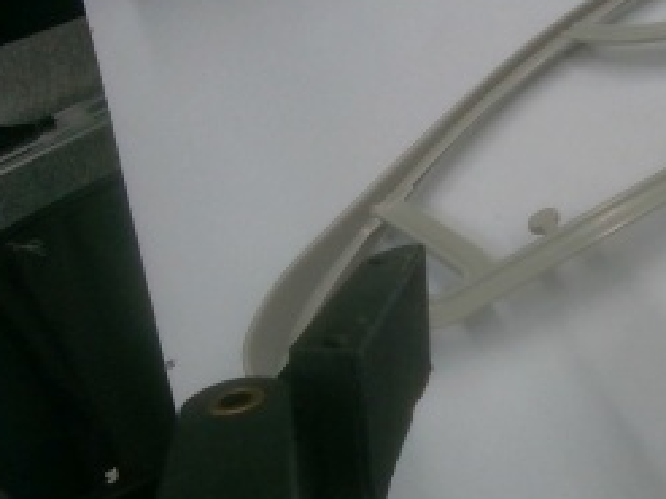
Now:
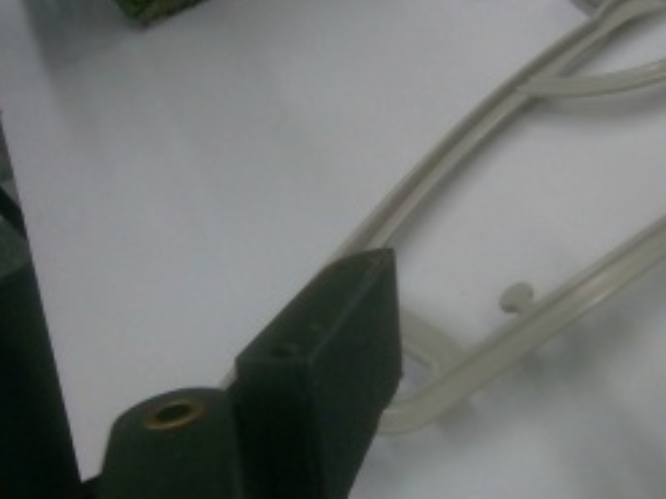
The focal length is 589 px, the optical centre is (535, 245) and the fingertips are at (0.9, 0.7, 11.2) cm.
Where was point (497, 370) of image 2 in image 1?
[519, 283]
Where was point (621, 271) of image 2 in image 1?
[637, 205]
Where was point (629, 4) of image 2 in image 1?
out of view
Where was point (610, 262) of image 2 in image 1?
[627, 198]
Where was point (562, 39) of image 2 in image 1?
out of view
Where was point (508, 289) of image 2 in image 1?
[537, 213]
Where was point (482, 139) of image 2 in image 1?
[525, 79]
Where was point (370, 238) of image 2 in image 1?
[416, 162]
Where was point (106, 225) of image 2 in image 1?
[183, 137]
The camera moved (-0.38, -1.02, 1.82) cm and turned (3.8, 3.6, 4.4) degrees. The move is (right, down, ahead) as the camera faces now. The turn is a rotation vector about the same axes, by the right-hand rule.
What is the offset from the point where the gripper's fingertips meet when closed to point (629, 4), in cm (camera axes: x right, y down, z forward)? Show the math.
Same point in image 1: out of view, so can't triangulate
Estimated depth: about 24.0 cm
Right of the camera = (x - centre x) * depth / focal length = (629 - 535) * 24.0 / 589 = 3.8 cm
Down from the camera = (y - centre y) * depth / focal length = (4 - 245) * 24.0 / 589 = -9.8 cm
Offset = (right, down, depth) - fingertips = (3.8, -9.8, 24.0) - (0.9, 0.7, 11.2) = (2.9, -10.5, 12.8) cm
Would closing now pinch that exact spot? no
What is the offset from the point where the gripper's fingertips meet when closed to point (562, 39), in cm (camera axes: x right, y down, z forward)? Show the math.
Same point in image 1: out of view, so can't triangulate
Estimated depth: about 22.9 cm
Right of the camera = (x - centre x) * depth / focal length = (562 - 535) * 22.9 / 589 = 1.0 cm
Down from the camera = (y - centre y) * depth / focal length = (39 - 245) * 22.9 / 589 = -8.0 cm
Offset = (right, down, depth) - fingertips = (1.0, -8.0, 22.9) - (0.9, 0.7, 11.2) = (0.1, -8.7, 11.7) cm
Would closing now pinch that exact spot? no
